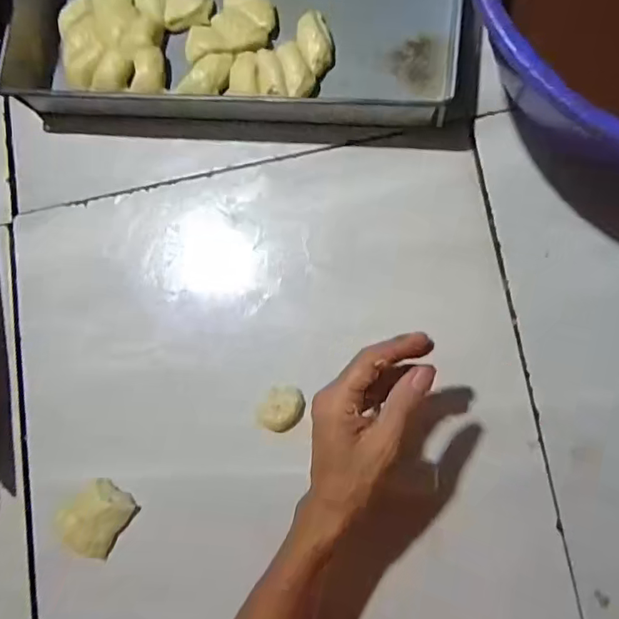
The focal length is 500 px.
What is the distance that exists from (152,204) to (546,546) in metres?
0.506

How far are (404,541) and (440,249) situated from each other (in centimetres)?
27.5

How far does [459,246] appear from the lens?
18.93 inches

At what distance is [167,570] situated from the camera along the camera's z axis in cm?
50.3

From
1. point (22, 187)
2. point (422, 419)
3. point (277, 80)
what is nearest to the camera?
point (422, 419)

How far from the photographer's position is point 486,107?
502 millimetres

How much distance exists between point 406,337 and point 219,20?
0.421 m

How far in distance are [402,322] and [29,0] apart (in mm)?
531

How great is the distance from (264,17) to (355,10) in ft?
0.670

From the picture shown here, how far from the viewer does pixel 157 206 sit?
534 millimetres

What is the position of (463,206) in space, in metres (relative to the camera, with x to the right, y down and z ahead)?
(0.150, -0.101, 0.485)

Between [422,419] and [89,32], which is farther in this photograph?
[89,32]

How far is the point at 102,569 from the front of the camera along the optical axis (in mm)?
493

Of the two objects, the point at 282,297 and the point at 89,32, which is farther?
the point at 89,32

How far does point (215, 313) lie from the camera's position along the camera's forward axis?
512 millimetres

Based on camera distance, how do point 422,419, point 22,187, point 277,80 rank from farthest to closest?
point 22,187 > point 277,80 > point 422,419

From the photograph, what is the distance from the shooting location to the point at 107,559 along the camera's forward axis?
19.34 inches

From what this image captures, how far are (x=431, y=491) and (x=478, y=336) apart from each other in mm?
150

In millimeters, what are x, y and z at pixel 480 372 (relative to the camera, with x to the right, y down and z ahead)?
(160, 59, 464)

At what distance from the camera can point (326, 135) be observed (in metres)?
0.515

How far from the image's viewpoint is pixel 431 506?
45.4cm

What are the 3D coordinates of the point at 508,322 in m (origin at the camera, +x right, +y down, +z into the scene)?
(0.187, 0.012, 0.467)
